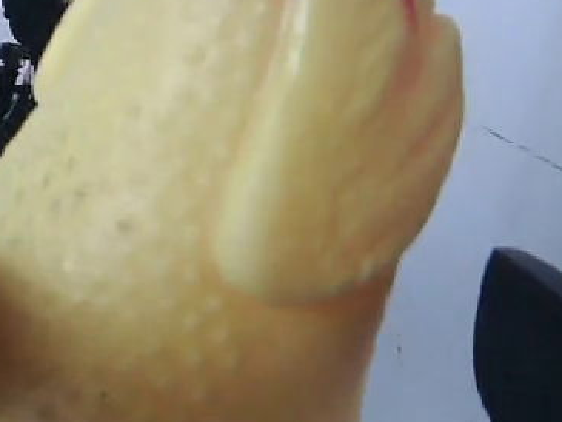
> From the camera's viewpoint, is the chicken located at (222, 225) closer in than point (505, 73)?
yes
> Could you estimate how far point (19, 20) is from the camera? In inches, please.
Around 107.7 inches.
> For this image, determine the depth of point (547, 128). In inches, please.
14.6 inches, roughly.
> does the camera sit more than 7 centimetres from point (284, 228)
yes
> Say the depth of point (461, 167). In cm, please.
Approximately 43.2 centimetres.
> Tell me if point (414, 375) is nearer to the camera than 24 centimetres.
no
